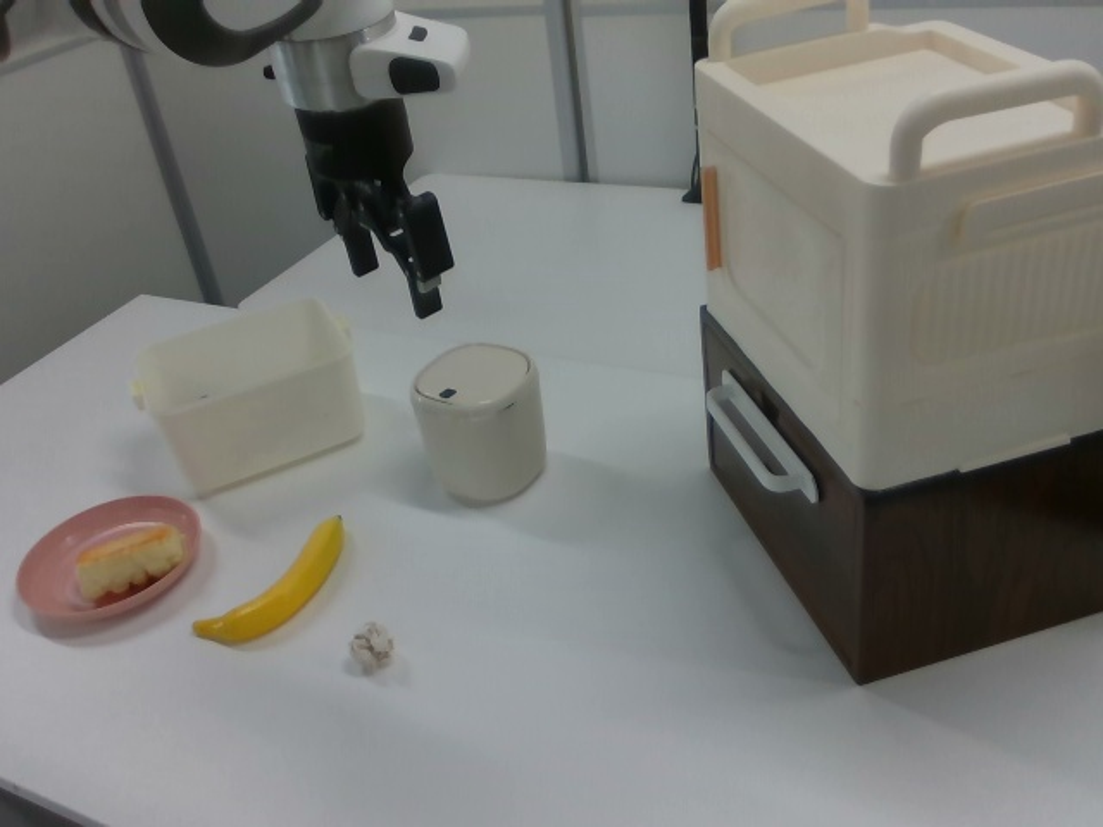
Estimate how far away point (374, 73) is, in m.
0.678
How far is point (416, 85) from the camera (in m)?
0.687
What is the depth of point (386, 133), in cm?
72.0
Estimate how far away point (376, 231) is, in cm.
76.2
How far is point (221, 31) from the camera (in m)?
0.588
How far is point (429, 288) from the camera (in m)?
0.779
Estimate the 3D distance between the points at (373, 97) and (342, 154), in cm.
4.8
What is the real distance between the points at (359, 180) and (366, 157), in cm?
1.7
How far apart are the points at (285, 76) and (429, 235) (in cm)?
14.0
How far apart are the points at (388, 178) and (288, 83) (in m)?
0.091
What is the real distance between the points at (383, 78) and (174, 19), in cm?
14.4
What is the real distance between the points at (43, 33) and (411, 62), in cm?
22.2
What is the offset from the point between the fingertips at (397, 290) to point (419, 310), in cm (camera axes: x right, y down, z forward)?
2.3, 2.0, -4.0
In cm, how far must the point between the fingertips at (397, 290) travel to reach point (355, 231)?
5.8
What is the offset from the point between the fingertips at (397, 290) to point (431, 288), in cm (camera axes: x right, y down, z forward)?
3.3, 0.5, -5.1
